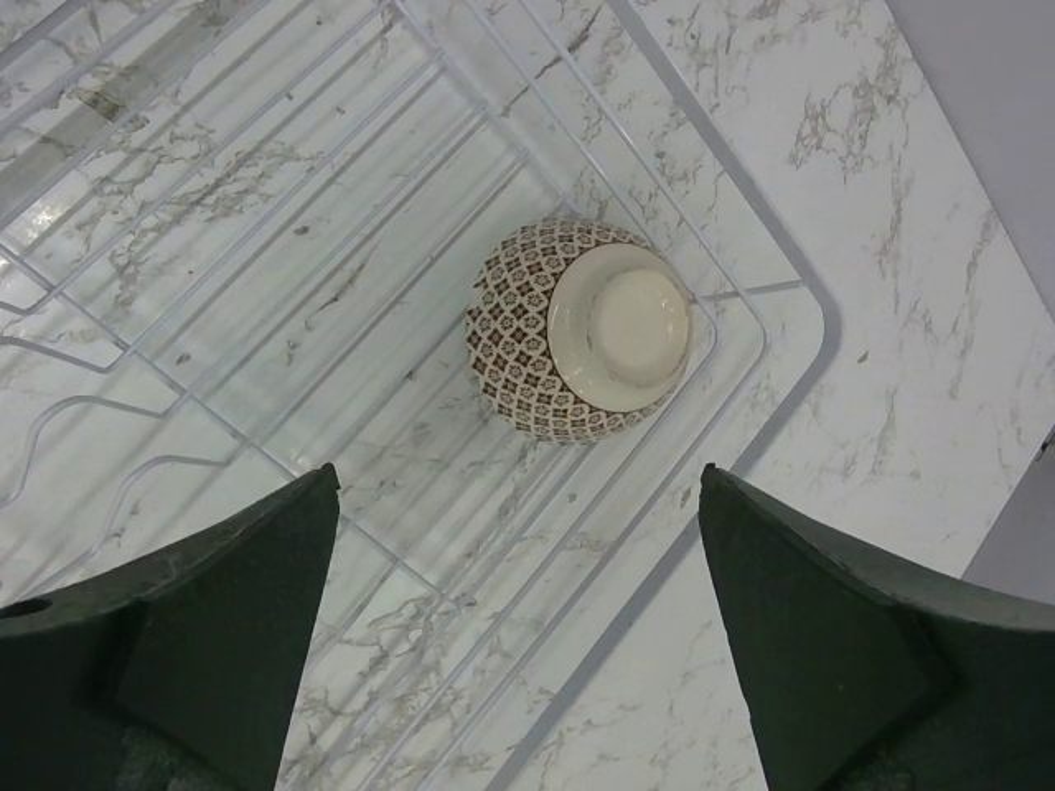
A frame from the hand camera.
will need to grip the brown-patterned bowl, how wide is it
10.2 centimetres

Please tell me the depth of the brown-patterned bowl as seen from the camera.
26.7 centimetres

